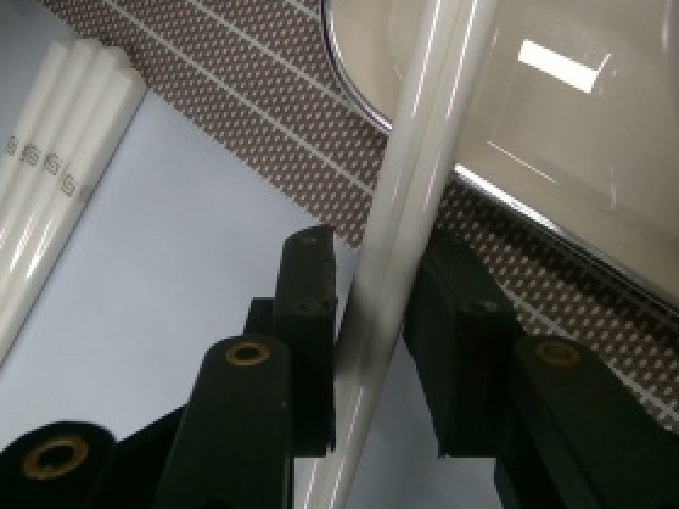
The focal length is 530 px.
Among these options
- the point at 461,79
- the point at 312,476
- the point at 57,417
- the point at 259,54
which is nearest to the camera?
the point at 461,79

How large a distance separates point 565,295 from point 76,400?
0.425 feet

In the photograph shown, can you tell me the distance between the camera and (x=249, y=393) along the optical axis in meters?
0.061

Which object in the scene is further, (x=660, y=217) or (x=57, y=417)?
(x=57, y=417)

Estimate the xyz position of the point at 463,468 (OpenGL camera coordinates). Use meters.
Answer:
(0.025, -0.044, -0.111)

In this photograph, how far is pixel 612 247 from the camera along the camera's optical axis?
86 millimetres

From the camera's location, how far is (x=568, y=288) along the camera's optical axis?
0.337ft

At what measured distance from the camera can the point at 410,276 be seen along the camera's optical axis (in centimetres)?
8.3

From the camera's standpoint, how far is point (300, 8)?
121 millimetres

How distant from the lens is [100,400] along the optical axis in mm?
144

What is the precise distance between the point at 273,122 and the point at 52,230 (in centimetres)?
6.9

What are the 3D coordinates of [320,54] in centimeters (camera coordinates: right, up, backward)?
(-0.5, 4.6, -12.0)

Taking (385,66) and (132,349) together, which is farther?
(132,349)

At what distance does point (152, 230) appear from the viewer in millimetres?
137

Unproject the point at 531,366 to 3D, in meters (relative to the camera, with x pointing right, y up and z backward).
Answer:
(0.024, -0.014, -0.066)

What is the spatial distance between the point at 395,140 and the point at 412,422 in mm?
64

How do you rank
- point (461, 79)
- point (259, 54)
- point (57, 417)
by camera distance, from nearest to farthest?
1. point (461, 79)
2. point (259, 54)
3. point (57, 417)

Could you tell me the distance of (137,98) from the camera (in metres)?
0.135

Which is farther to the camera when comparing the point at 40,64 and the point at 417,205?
the point at 40,64

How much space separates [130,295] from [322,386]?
0.085 metres

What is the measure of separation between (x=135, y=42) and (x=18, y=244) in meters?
0.065

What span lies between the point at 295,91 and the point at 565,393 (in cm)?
8.9

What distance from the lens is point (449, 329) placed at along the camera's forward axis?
0.073m
